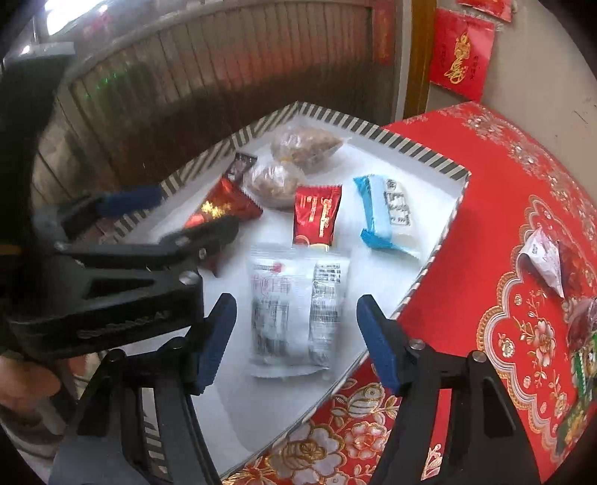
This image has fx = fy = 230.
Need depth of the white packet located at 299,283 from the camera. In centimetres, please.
13.2 cm

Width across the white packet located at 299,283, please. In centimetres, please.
5.3 cm

